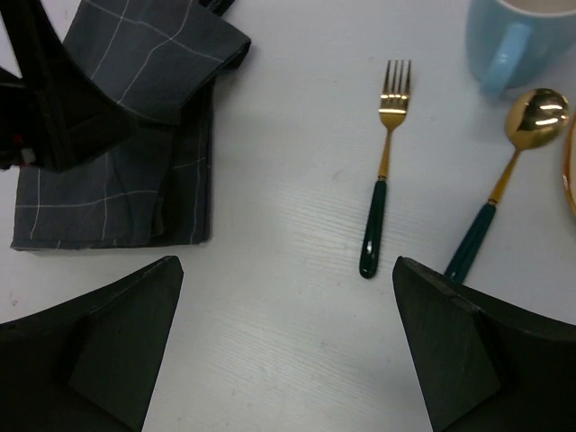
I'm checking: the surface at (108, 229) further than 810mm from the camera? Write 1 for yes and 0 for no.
0
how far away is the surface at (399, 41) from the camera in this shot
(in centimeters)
33.0
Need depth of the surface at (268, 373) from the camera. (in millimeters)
304
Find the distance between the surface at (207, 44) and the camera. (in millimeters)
361
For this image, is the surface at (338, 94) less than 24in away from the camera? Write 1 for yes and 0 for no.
1
